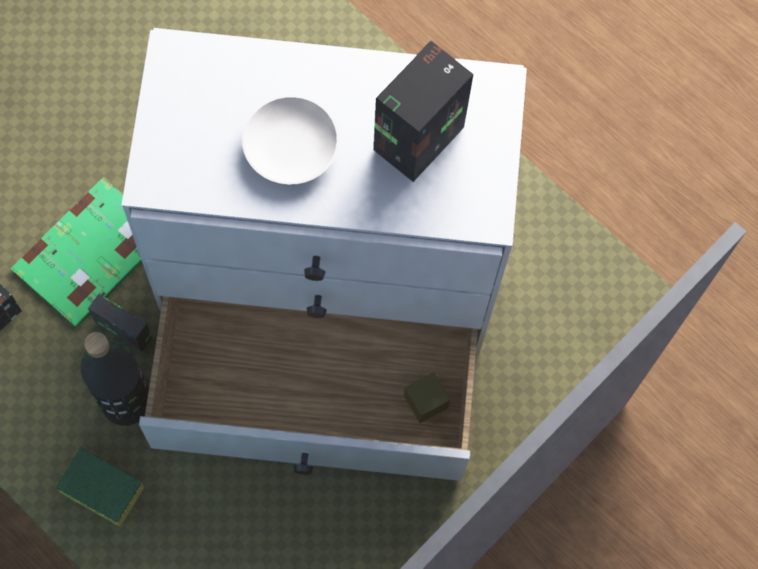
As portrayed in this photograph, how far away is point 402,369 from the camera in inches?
92.43

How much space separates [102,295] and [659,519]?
3.963ft

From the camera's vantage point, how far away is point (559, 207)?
96.35 inches

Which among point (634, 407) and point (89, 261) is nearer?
point (89, 261)

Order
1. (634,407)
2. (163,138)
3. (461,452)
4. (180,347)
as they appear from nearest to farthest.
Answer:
(163,138)
(461,452)
(180,347)
(634,407)

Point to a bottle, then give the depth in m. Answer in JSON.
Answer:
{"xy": [114, 379], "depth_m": 2.127}

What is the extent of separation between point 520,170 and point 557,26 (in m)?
0.896

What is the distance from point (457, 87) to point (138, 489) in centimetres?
81.5

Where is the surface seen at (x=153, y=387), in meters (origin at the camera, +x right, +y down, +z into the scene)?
(-0.317, 0.145, 2.209)

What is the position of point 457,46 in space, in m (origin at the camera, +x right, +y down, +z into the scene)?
(0.163, -0.493, 3.254)

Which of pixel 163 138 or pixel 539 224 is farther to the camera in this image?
pixel 539 224

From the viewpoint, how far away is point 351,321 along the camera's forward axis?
2370 millimetres

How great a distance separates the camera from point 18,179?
244.2cm

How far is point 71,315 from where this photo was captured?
2361mm

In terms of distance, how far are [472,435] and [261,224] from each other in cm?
57.6

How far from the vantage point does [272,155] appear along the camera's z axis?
1.939 metres

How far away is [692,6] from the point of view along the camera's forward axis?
3.296 metres

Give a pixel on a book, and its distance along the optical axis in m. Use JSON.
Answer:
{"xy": [82, 254], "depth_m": 2.393}

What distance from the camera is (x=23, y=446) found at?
2308 mm
